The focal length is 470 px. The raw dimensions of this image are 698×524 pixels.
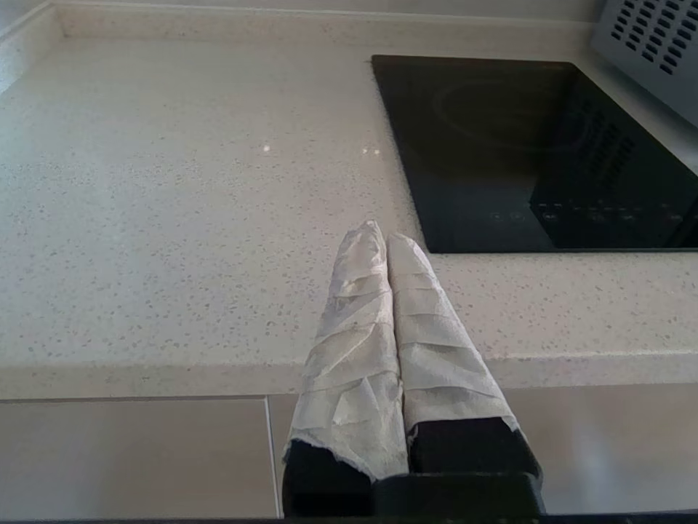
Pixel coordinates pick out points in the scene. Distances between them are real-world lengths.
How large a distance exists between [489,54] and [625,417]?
22.34 inches

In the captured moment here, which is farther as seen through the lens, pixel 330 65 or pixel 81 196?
pixel 330 65

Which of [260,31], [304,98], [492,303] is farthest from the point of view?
[260,31]

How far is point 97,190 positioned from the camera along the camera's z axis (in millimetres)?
411

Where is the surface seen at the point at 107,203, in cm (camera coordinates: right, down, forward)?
(-20.6, -5.0, 39.8)

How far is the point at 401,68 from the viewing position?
649mm

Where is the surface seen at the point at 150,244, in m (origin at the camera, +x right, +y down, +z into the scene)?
(-0.154, -0.013, 0.365)

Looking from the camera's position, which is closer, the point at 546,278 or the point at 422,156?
the point at 546,278

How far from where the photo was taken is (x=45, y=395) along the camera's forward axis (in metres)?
0.29

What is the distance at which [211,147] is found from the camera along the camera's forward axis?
476 millimetres

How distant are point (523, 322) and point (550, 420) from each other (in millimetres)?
84

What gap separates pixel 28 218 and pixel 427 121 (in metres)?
0.41

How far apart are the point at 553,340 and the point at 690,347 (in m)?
0.10

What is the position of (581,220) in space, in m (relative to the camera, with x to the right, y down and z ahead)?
(0.204, -0.037, 0.422)

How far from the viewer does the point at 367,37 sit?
0.72 metres

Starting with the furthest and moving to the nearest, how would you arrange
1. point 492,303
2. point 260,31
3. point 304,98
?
point 260,31 > point 304,98 > point 492,303

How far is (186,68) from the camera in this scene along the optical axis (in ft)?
2.03

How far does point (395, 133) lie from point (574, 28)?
1.407 ft

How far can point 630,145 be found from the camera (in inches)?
20.92

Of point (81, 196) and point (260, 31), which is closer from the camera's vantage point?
point (81, 196)

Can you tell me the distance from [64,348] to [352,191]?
25.9 centimetres

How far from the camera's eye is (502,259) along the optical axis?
0.38 metres

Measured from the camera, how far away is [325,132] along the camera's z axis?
511mm
